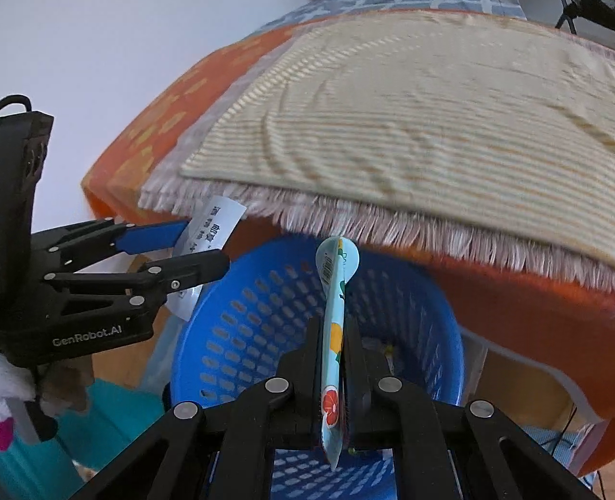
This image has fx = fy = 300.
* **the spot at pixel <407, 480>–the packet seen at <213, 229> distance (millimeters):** 166
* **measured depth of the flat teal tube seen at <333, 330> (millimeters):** 96
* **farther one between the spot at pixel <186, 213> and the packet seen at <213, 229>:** spot at pixel <186, 213>
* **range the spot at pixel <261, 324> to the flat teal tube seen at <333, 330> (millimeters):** 262
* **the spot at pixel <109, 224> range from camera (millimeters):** 188
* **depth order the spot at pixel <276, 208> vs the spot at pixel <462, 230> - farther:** spot at pixel <276, 208>
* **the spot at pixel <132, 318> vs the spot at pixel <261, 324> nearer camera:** spot at pixel <132, 318>
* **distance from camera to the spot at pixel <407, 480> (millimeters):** 40
